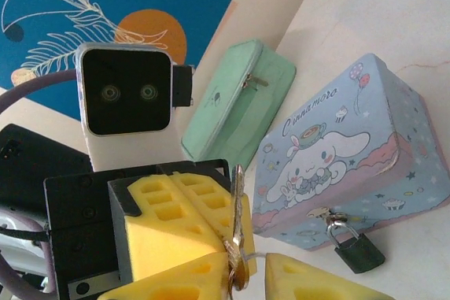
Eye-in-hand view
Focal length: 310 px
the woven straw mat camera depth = Not in frame.
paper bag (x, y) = Not in frame.
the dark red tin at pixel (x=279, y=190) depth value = No dark red tin visible.
pixel of the table = (x=433, y=282)
padlock pixel = (x=357, y=251)
tin position in the image = (x=354, y=150)
